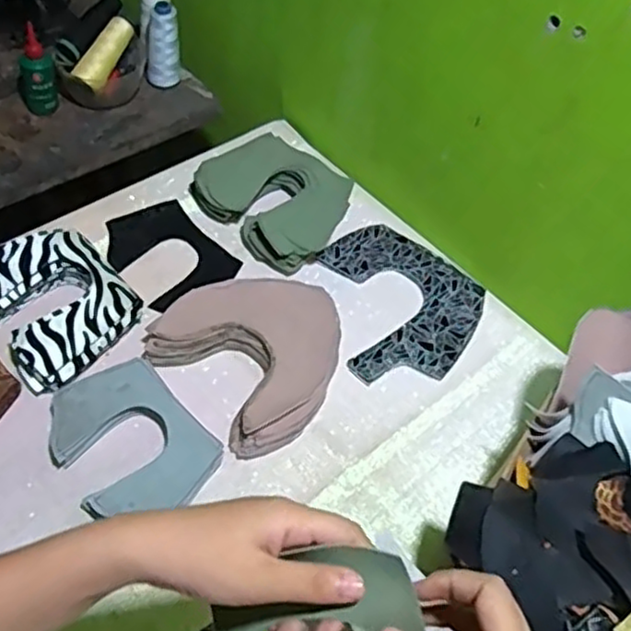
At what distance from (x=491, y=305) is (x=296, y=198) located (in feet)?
0.806

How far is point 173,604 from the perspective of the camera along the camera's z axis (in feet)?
1.769

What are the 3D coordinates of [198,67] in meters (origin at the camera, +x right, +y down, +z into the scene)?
(-0.179, -0.377, 1.020)

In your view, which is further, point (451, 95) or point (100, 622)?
point (451, 95)

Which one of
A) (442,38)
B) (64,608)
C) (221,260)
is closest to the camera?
(64,608)

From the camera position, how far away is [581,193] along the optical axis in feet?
2.145

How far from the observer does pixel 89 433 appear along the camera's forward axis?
1.973 ft

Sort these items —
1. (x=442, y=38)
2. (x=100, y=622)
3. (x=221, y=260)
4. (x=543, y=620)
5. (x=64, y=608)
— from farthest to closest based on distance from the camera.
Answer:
(x=221, y=260) → (x=442, y=38) → (x=100, y=622) → (x=543, y=620) → (x=64, y=608)

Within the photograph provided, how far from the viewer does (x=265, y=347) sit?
0.671 m

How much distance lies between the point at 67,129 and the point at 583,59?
60.0cm

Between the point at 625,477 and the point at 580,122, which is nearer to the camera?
the point at 625,477

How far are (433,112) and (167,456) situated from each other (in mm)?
444

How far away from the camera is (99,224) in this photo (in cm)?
75.4

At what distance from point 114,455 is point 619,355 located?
433mm

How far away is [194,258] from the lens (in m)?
0.764

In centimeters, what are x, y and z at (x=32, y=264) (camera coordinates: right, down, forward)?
(-28.8, -5.1, 66.9)

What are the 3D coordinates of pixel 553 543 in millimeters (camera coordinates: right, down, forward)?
(157, 154, 494)

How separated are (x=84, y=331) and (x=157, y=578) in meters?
0.354

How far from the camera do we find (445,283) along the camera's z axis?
30.63 inches

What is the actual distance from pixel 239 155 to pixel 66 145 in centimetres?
23.1

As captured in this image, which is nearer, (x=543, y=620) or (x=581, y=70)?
(x=543, y=620)

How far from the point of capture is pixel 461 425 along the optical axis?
691 millimetres

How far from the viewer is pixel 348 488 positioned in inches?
24.89
